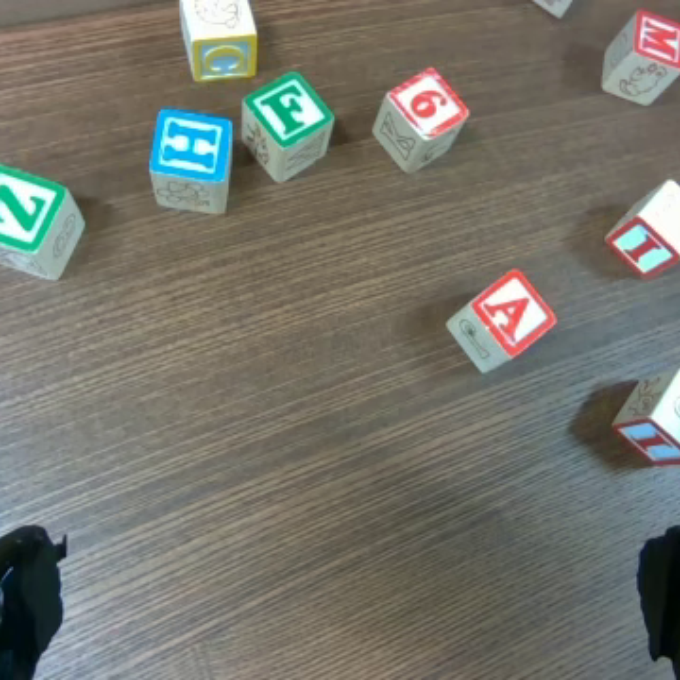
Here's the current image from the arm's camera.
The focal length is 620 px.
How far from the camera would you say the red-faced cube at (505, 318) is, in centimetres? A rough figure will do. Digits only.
25
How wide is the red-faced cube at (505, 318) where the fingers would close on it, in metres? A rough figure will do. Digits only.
0.04
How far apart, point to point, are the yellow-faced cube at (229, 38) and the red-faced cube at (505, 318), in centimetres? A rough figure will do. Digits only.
17
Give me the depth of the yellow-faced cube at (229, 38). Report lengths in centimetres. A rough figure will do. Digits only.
27
